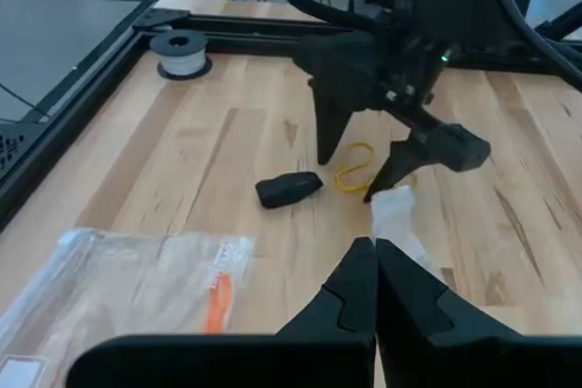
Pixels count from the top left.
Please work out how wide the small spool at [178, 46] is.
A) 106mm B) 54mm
B
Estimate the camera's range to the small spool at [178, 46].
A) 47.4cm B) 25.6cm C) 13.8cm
A
